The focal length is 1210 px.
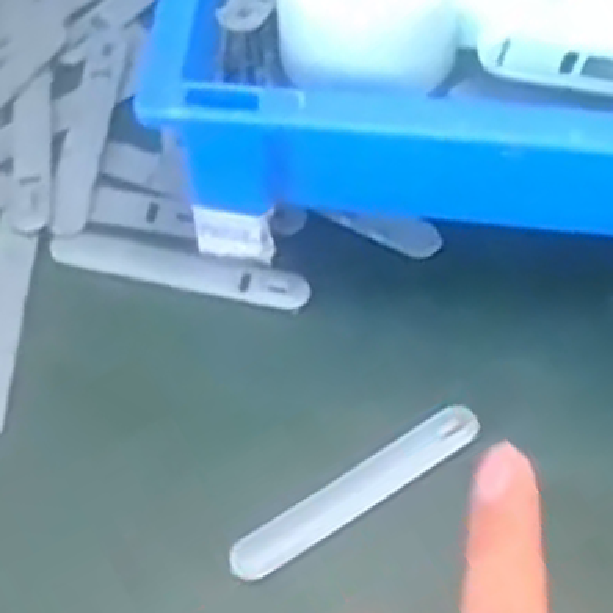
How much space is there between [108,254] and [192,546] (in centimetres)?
11.4

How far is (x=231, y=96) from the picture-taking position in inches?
14.48

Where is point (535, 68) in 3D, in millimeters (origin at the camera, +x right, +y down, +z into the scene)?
(70, -73, 384)

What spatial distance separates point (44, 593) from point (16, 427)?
0.060 m

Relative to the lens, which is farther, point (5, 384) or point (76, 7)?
point (76, 7)

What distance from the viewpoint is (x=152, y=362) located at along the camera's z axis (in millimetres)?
412

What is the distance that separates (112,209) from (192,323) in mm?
57

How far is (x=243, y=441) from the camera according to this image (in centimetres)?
39.8

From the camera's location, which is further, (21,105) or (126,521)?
(21,105)

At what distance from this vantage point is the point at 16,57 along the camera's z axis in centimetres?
47.4

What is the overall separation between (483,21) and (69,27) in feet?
0.577

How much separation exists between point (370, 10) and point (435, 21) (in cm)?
2.1

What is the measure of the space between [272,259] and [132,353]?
60 millimetres

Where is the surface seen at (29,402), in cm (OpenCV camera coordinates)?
(-9.4, 3.2, 40.5)

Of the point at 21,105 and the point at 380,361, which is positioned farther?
the point at 21,105

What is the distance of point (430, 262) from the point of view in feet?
1.427

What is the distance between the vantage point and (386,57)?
0.381m

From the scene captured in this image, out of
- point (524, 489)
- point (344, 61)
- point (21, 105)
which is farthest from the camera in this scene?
point (21, 105)

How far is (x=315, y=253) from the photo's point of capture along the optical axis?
1.433 feet

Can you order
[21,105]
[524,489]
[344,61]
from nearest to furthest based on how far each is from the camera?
[524,489], [344,61], [21,105]

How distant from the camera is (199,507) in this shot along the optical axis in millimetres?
386

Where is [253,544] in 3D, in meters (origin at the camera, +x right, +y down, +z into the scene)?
(-0.017, 0.076, 0.378)

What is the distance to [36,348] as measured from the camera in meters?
0.414
